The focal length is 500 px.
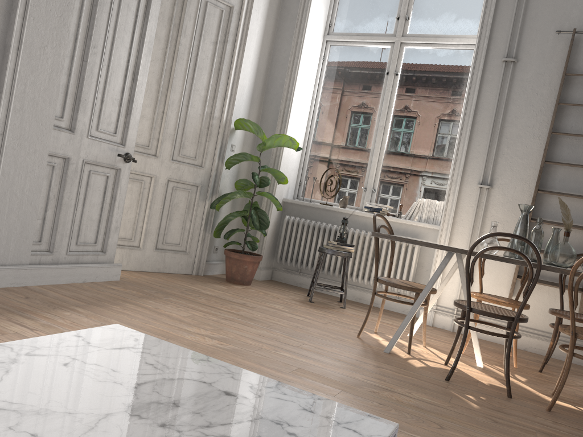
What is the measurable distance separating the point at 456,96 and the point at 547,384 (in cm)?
307

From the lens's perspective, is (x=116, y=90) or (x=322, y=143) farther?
(x=322, y=143)

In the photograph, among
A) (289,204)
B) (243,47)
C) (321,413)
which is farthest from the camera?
(289,204)

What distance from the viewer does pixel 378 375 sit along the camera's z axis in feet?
9.25

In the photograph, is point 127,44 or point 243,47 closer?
point 127,44

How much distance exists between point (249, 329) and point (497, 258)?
1.60 m

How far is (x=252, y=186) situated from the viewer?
17.4 feet

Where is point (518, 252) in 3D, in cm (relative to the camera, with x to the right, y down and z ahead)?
(128, 17, 284)

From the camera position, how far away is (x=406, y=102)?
5472 mm

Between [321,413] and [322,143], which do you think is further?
[322,143]

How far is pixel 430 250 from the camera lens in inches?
199

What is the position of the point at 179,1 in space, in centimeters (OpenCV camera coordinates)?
(-102, -201, 457)

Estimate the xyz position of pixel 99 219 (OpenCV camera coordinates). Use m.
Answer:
(-1.47, -0.02, 3.89)

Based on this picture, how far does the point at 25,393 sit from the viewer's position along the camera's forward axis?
0.93 m

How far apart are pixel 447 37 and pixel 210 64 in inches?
98.0

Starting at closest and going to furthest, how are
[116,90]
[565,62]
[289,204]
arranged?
[116,90]
[565,62]
[289,204]

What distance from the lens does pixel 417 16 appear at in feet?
18.0

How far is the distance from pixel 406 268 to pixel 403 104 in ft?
5.98

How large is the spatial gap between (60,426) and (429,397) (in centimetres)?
216

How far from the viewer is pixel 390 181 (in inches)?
216

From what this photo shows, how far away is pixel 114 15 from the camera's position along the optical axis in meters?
3.66

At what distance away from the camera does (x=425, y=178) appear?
17.5 feet

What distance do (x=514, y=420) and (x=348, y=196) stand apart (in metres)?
3.26
